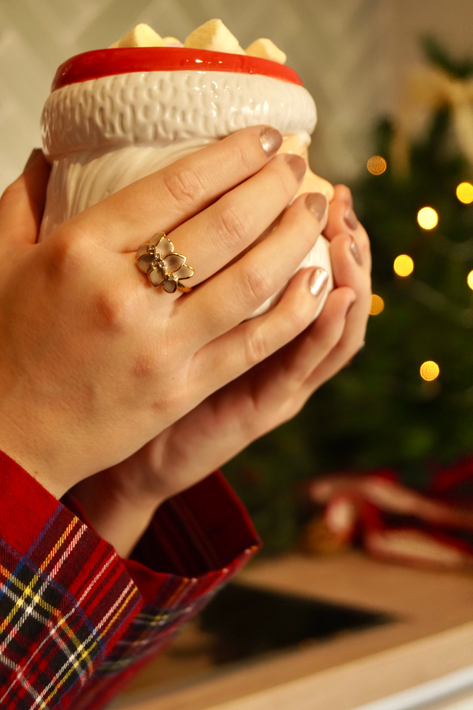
I want to know how far the red rim of mug at <164, 64> is from the camera. Give it in cm.
Answer: 36.8 centimetres.
What's the distance to the marshmallow at <213, 38> from the camera position (cm)?
Answer: 38.4 centimetres.
Depth reading at point <119, 209> (cm)?
Answer: 35.2 centimetres.
how far is it the marshmallow at <213, 38> to the gold ring at <163, 264>
Give it in cm.
Answer: 10.6 centimetres.
Estimate depth: the gold ring at <163, 264>. Give it in cm.
Answer: 35.0 centimetres.
More than 20 centimetres between the camera and point <219, 347>? Return a boolean.
Answer: True
Looking at this photo, what's the depth of point <6, 492> (cm)?
Answer: 35.6 centimetres.
Point <43, 295> — depth (cm)?
Answer: 35.5 centimetres.
